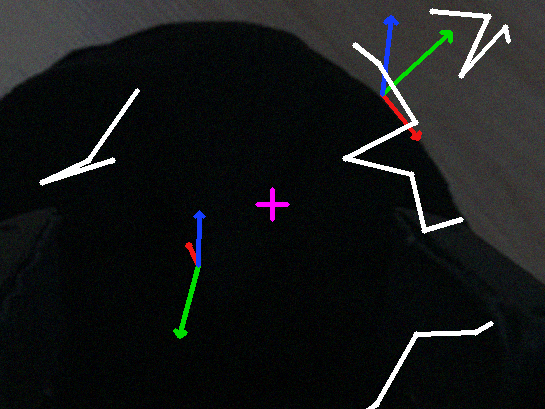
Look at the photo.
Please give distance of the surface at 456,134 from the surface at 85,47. ~15.6 centimetres
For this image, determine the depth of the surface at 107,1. I'd estimate 23.5 centimetres.
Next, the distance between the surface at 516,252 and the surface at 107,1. ~19.6 centimetres
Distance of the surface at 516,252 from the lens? Looks like 26.0 centimetres.
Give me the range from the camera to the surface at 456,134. The surface at 456,134 sits about 26.0 centimetres away.
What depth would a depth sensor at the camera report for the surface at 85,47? Around 23.0 centimetres.
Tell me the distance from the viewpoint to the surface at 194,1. Roughly 24.3 centimetres.
